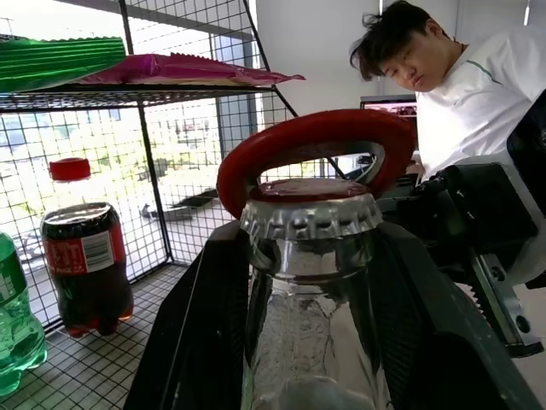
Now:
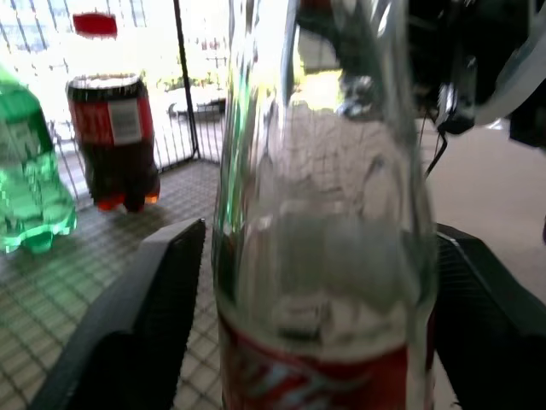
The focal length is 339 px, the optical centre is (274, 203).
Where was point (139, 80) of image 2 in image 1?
[110, 209]
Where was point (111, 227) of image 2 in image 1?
[82, 353]
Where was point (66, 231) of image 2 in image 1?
[36, 366]
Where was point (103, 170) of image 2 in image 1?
[76, 298]
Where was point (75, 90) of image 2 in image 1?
[49, 227]
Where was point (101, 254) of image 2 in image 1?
[72, 389]
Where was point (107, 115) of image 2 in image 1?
[80, 248]
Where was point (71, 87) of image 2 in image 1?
[45, 223]
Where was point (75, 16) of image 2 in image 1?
[52, 166]
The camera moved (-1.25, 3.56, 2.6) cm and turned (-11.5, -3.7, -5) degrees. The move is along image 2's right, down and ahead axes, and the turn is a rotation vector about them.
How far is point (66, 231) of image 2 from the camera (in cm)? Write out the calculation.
Same point in image 1: (36, 366)
Lens distortion: too large to triangulate
Estimated depth ≈ 27.1 cm
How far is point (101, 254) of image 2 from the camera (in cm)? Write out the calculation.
Same point in image 1: (72, 389)
Lens distortion: too large to triangulate
Estimated depth ≈ 25.7 cm
